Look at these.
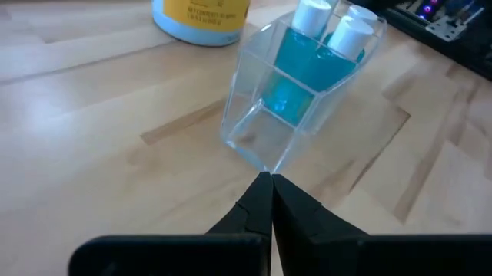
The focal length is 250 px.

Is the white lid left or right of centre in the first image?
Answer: Right.
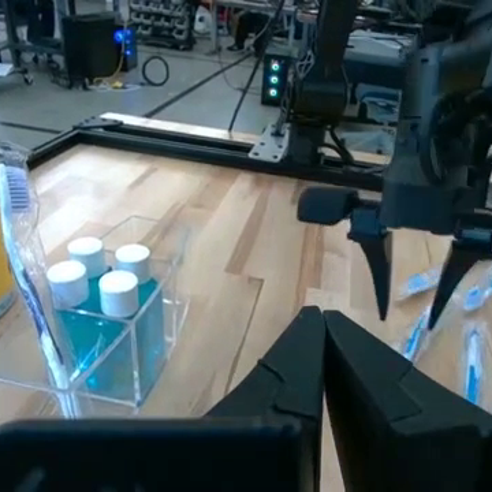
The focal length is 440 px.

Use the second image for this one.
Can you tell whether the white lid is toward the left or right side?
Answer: Left.
